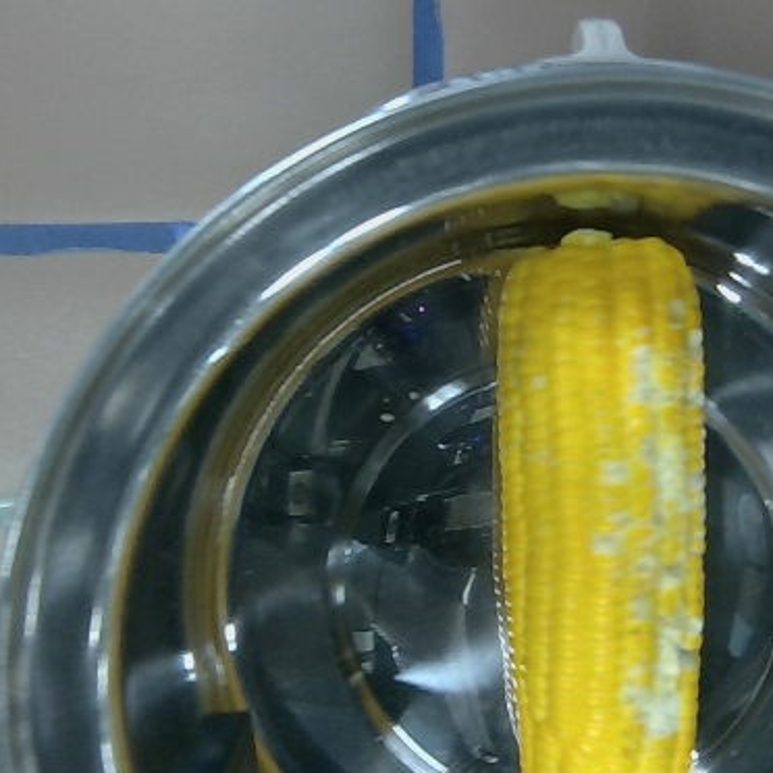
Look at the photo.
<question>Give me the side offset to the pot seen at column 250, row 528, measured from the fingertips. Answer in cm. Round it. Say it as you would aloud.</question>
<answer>seven centimetres left</answer>
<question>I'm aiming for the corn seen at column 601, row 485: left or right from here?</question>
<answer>right</answer>
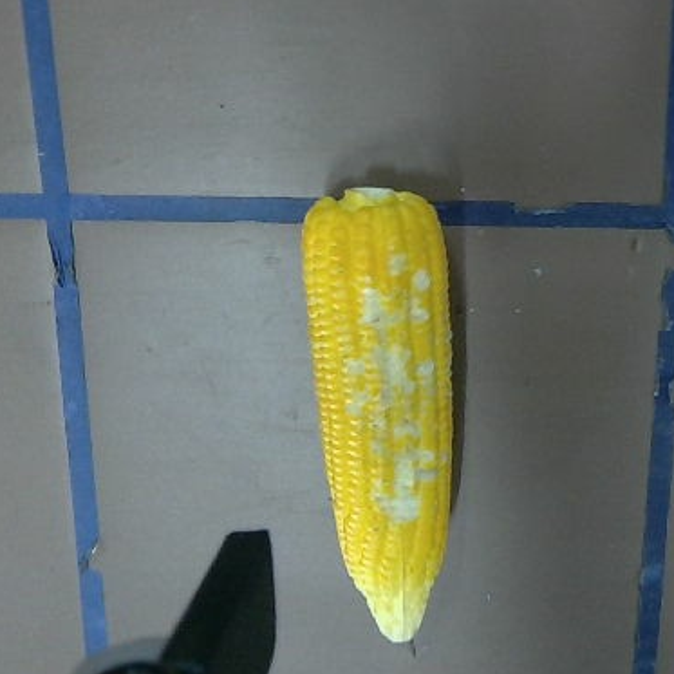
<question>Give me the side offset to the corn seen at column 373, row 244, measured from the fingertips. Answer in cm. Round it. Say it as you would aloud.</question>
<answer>four centimetres left</answer>
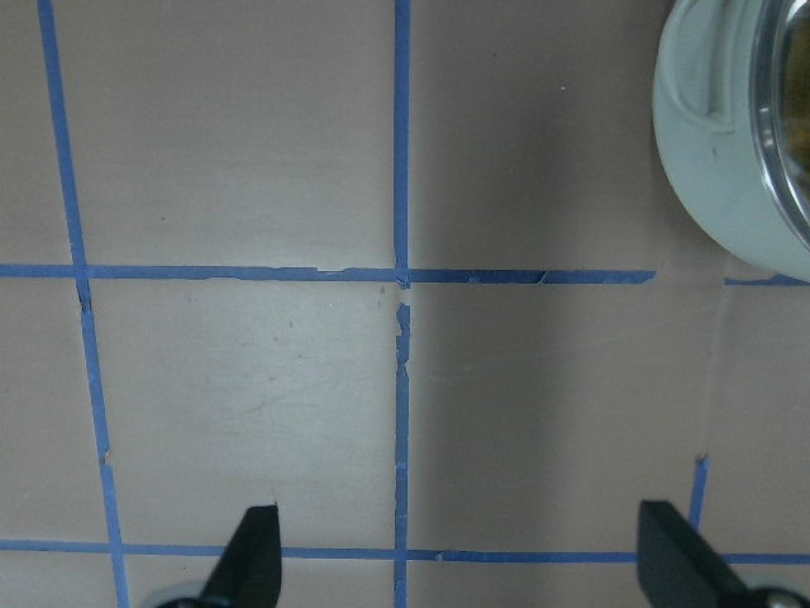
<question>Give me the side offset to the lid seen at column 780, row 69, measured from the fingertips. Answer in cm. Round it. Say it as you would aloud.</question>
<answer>sixteen centimetres right</answer>
